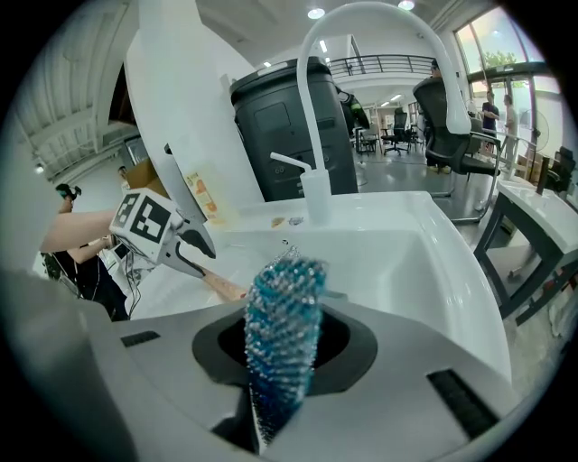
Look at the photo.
What's the as-the-crow-flies distance from the surface at column 240, row 111 to the surface at column 372, row 281? approximately 86.1 centimetres
how far away is the surface at column 227, row 263 from the surface at column 341, row 232 approximately 30.7 centimetres
Please report the distance between the lens and the surface at column 269, row 311. approximately 6.7 centimetres
